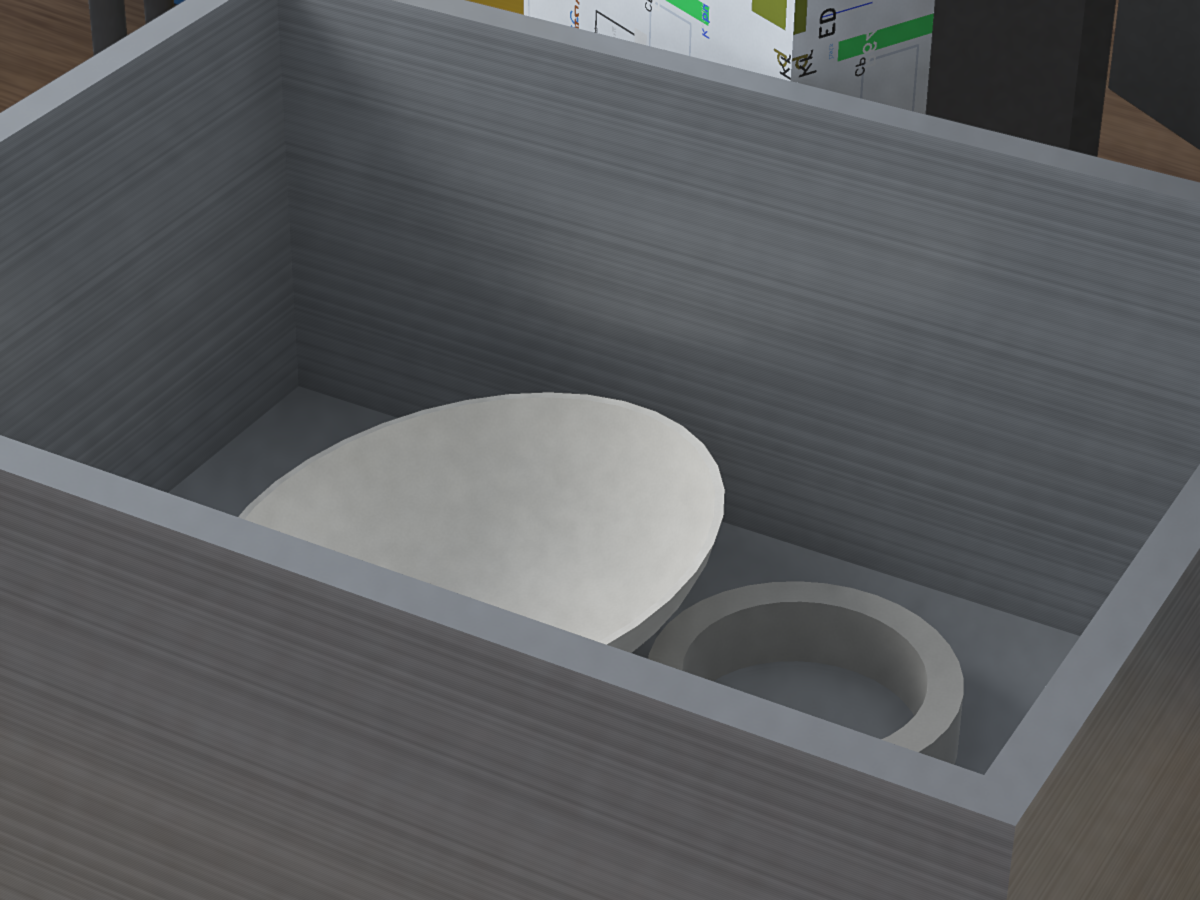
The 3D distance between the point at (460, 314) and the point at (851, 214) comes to 167 mm.
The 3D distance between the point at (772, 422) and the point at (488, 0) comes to 1905 mm.
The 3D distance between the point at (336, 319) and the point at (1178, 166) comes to 1829 mm.
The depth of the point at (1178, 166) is 2736 mm.
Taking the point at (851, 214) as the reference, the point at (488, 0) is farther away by 1904 mm.
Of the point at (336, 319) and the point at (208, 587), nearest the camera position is the point at (208, 587).
